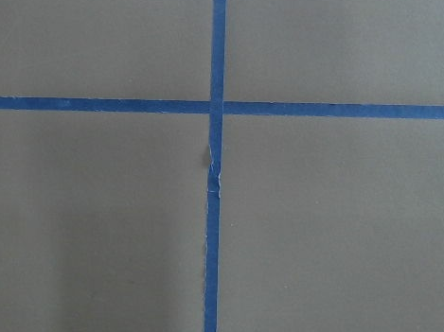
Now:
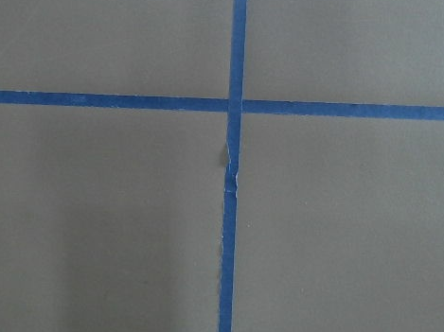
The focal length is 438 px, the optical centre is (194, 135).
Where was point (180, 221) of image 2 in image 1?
[164, 222]
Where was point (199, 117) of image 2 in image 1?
[181, 119]
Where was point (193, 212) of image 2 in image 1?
[177, 212]
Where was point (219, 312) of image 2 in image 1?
[204, 311]
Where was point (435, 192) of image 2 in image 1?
[414, 189]
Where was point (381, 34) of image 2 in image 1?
[358, 35]
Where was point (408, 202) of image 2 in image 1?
[387, 199]
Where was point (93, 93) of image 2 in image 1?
[77, 97]
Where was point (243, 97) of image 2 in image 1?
[224, 99]
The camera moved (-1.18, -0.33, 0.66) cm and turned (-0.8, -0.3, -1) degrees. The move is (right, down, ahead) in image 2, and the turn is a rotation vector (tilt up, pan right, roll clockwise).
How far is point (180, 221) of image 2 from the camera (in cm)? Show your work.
Same point in image 1: (164, 222)
Lens distortion: small
Corrected for the turn = (164, 222) rotated by (0.8, 0.3, 1) degrees = (165, 215)
Disparity in x = 165 - 180 = -15 px
Pixels from centre = 165 - 194 = -29 px
Depth = (focal length × move right - pixels from centre × move ahead) / disparity = (438 × (-1.18) - (-29) × 0.66) / (-15) = (-516.84 - (-19.14)) / (-15) = -497.7 / (-15) = 33.2 cm
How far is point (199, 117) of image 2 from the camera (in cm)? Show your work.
Same point in image 1: (181, 119)
Lens distortion: small
Corrected for the turn = (181, 119) rotated by (0.8, 0.3, 1) degrees = (184, 113)
Disparity in x = 184 - 199 = -15 px
Pixels from centre = 184 - 194 = -10 px
Depth = (focal length × move right - pixels from centre × move ahead) / disparity = (438 × (-1.18) - (-10) × 0.66) / (-15) = (-516.84 - (-6.6)) / (-15) = -510.24 / (-15) = 34.0 cm
